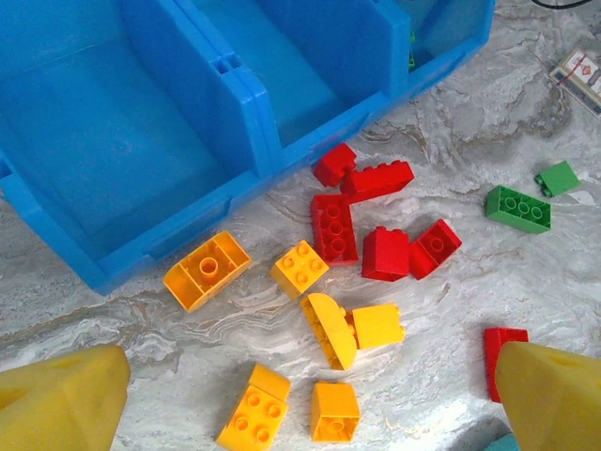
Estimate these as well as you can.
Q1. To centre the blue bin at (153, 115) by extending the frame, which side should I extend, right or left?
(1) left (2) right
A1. 1

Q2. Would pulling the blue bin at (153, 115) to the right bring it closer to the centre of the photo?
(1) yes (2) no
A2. 1

